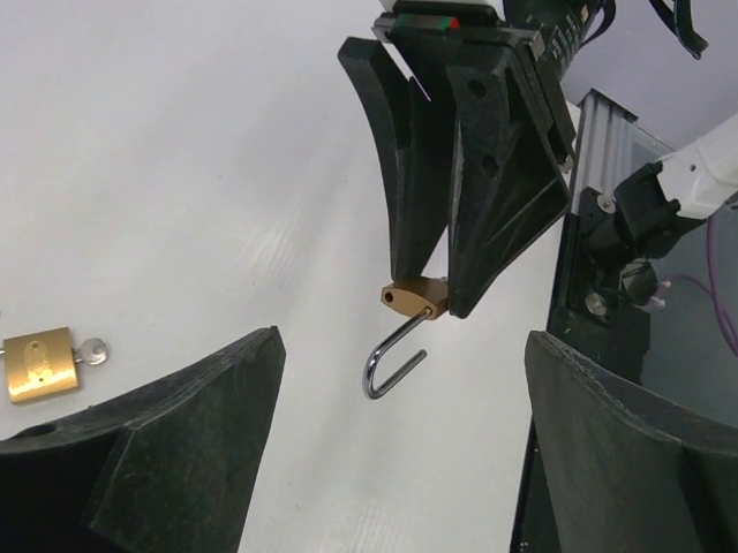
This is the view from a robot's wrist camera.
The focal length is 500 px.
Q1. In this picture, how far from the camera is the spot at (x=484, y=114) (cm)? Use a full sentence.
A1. The spot at (x=484, y=114) has a depth from the camera of 18.6 centimetres.

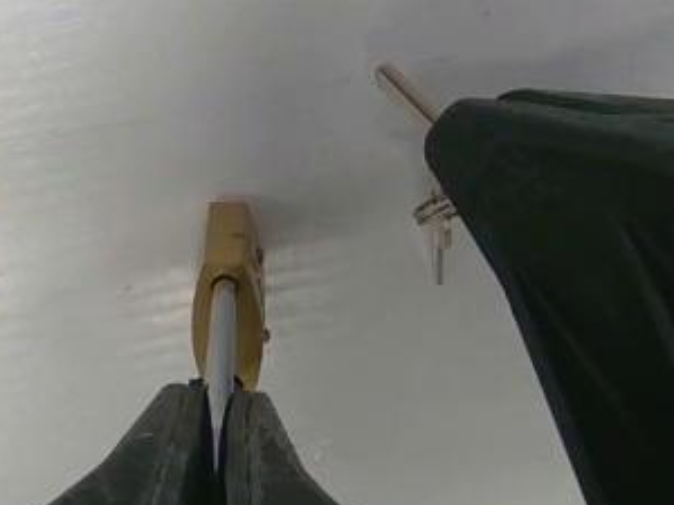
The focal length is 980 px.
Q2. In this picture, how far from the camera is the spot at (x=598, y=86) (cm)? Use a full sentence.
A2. The spot at (x=598, y=86) has a depth from the camera of 19.6 centimetres.

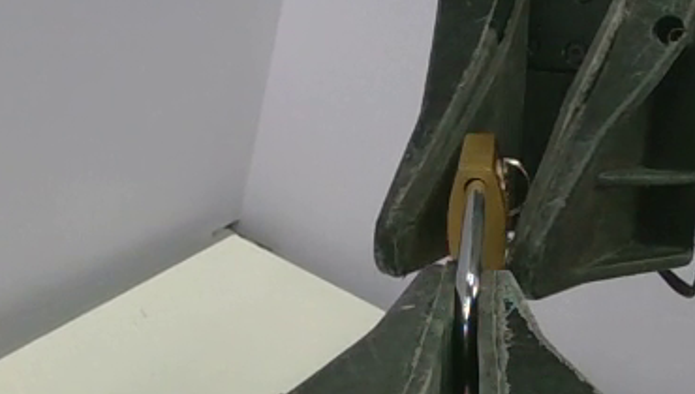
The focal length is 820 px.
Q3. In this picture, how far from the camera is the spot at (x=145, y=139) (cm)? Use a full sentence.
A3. The spot at (x=145, y=139) has a depth from the camera of 87.7 centimetres.

